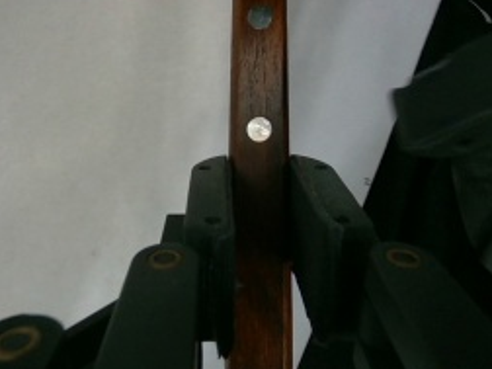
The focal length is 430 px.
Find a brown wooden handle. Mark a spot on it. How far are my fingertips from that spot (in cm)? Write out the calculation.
Where the fingertips would meet: pixel (260, 190), depth ≈ 11.4 cm
Brown wooden handle: pixel (260, 362), depth ≈ 8.6 cm
Ahead = object depth - fingertip depth = 8.6 - 11.4 = -2.8 cm
Right of the fingertips ≈ -0.2 cm
Down from the fingertips ≈ 3.3 cm
Distance = √(ahead² + right² + down²) = √((-2.8)² + (-0.2)² + 3.3²) = 4.3 cm
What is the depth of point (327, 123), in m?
0.166
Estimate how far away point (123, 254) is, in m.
0.152
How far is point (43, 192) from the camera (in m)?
0.147
